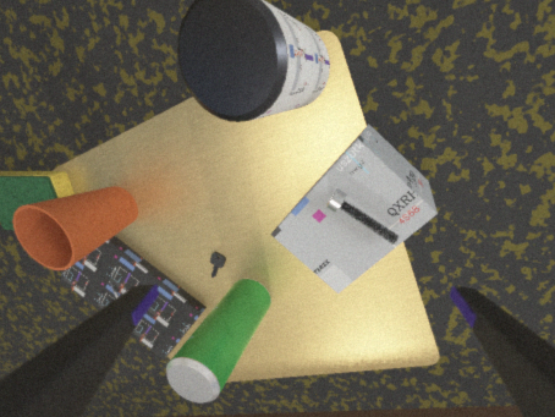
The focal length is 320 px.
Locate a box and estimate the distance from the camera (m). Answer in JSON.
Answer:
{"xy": [369, 193], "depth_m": 0.217}

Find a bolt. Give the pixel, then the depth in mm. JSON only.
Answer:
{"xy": [361, 215], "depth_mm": 214}

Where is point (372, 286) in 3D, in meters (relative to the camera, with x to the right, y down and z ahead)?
(0.106, 0.086, 0.335)

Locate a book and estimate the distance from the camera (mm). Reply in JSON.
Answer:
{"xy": [127, 274], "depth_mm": 442}

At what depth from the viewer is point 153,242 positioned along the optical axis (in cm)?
42.3

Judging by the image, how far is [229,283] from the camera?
0.404 m

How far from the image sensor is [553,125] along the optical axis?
231 mm

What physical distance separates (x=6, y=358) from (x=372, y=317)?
0.740 meters

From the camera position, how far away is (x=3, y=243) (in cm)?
53.2

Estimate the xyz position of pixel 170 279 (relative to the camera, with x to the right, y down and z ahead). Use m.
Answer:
(-0.138, 0.095, 0.436)

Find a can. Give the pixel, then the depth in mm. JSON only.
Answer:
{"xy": [248, 56], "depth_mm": 176}

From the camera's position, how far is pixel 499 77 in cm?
23.4

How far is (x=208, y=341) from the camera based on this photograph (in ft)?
0.961

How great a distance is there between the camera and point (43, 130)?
1.369 ft

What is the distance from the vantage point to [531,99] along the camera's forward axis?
23.1cm

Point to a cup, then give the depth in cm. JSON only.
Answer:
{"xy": [78, 223], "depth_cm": 33.2}

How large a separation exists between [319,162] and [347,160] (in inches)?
3.72

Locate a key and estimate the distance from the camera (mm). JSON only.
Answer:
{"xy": [216, 262], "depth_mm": 394}
